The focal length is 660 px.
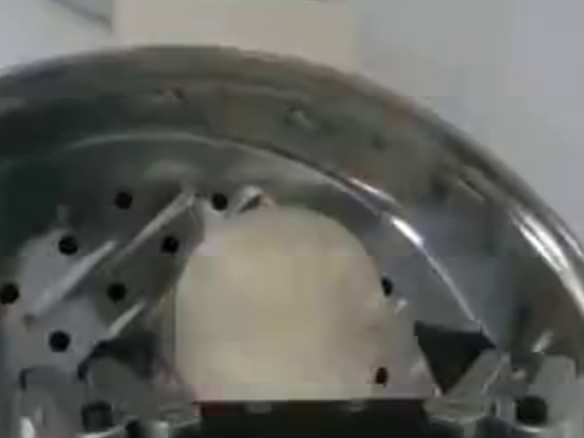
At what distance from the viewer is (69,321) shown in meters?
0.22

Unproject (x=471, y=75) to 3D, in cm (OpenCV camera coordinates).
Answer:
(12.6, -10.2, 46.8)

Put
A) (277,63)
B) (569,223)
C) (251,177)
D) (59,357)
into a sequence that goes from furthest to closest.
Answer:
(569,223) → (251,177) → (59,357) → (277,63)

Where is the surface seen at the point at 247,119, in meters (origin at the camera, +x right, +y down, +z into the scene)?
(-0.017, -0.036, 0.238)

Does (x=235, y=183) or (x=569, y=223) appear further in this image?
(x=569, y=223)

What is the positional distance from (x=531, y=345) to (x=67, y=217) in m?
0.17

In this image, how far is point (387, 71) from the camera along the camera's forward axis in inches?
17.62

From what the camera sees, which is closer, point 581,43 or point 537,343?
point 537,343

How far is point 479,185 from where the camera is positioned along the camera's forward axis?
0.21 m

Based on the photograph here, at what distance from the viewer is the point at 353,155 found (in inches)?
9.51

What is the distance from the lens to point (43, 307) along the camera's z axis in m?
0.22

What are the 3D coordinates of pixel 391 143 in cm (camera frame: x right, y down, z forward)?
(3.1, -2.4, 21.0)

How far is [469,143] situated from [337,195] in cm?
6.6

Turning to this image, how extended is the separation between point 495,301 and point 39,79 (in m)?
0.17

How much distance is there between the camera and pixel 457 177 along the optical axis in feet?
0.69

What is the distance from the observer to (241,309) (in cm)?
20.0

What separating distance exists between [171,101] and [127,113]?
0.02m

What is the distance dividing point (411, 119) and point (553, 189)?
320 millimetres

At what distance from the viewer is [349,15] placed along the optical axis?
225mm

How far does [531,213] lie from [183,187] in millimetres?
119

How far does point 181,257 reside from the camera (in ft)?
0.78

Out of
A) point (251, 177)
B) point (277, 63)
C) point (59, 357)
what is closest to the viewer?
point (277, 63)

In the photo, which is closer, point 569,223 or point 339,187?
point 339,187
